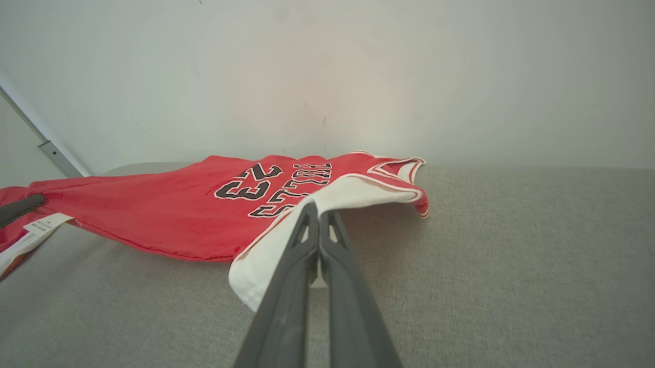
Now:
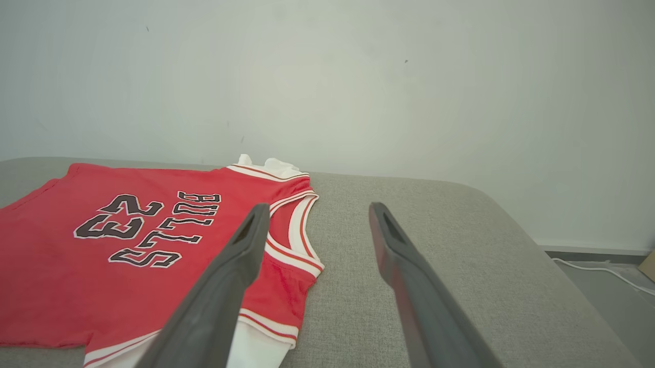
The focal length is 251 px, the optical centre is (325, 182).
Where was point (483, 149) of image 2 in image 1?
out of view
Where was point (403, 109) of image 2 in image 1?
[588, 41]
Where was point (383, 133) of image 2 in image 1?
[544, 87]
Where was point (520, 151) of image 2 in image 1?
out of view
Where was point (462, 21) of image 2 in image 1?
out of view
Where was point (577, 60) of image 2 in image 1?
out of view
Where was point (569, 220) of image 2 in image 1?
out of view
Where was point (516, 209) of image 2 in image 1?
out of view
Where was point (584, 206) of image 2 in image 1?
out of view
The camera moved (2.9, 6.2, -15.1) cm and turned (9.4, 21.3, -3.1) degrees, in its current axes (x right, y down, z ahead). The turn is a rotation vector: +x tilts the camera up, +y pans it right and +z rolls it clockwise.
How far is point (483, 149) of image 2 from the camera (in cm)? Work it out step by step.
In image 1: out of view, so can't triangulate
Estimated depth ≈ 60.6 cm
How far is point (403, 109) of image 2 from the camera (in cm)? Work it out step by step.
In image 1: (588, 41)
Lens distortion: too large to triangulate
Estimated depth ≈ 57.3 cm
